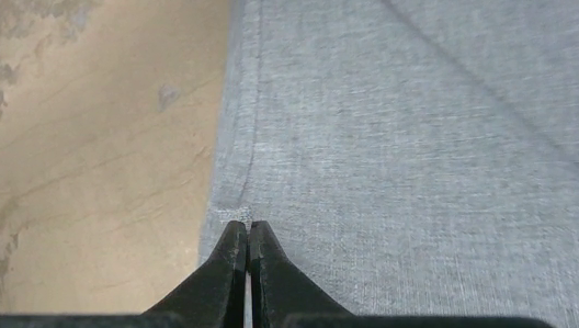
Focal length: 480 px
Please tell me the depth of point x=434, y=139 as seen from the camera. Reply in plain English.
Measured from the camera, point x=434, y=139 is 0.21 m away.

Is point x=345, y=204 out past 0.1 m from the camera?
Yes

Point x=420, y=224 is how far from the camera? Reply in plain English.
The distance between the lens and point x=420, y=224 is 0.21 m.

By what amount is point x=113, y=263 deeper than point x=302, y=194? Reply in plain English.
Compared with point x=302, y=194, point x=113, y=263 is farther from the lens by 0.05 m.

